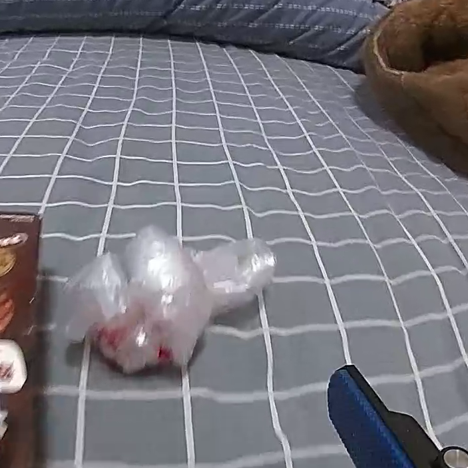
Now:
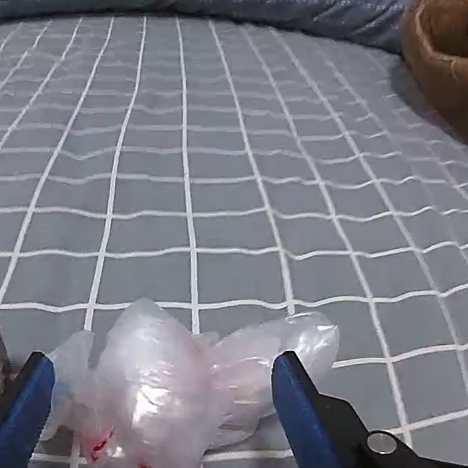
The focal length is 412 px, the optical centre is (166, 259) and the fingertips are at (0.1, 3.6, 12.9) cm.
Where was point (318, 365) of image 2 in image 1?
[260, 276]
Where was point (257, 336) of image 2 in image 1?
[223, 254]
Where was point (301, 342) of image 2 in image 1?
[253, 261]
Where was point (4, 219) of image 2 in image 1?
[32, 181]
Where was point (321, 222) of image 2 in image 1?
[279, 193]
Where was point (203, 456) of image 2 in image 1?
[198, 337]
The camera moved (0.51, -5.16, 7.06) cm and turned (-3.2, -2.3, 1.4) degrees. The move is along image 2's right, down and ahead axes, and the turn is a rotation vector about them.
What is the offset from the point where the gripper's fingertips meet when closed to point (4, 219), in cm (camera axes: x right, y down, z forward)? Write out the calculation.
Match in image 1: (32, 181)
Lens distortion: large, but it mostly cancels out here
Corrected for the turn = (32, 181) rotated by (3.2, 2.3, -1.4) degrees = (46, 161)
Parallax in y = 161 - 219 = -58 px
Pixels from centre = 161 - 259 = -98 px
Depth = (focal length × move down - pixels from centre × move ahead) / parallax = (412 × (-5.16) - (-98) × 7.06) / (-58) = (-2125.92 - (-691.88)) / (-58) = -1434.04 / (-58) = 24.7 cm
Right of the camera ≈ -10.4 cm
Down from the camera ≈ -2.6 cm
Offset = (right, down, depth) - fingertips = (-10.4, -2.6, 24.7) - (0.1, 3.6, 12.9) = (-10.5, -6.2, 11.8) cm
If I closed now, would that point be between the fingertips? no
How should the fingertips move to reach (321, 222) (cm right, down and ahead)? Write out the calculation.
Match in image 1: (279, 193)
Lens distortion: small
Corrected for the turn = (279, 193) rotated by (3.2, 2.3, -1.4) degrees = (296, 165)
Parallax in y = 165 - 222 = -57 px
Pixels from centre = 165 - 259 = -94 px
Depth = (focal length × move down - pixels from centre × move ahead) / parallax = (412 × (-5.16) - (-94) × 7.06) / (-57) = (-2125.92 - (-663.64)) / (-57) = -1462.28 / (-57) = 25.7 cm
Right of the camera ≈ 10.2 cm
Down from the camera ≈ -2.4 cm
Offset = (right, down, depth) - fingertips = (10.2, -2.4, 25.7) - (0.1, 3.6, 12.9) = (10.1, -6.0, 12.8) cm
If I closed now, would that point be between the fingertips? no
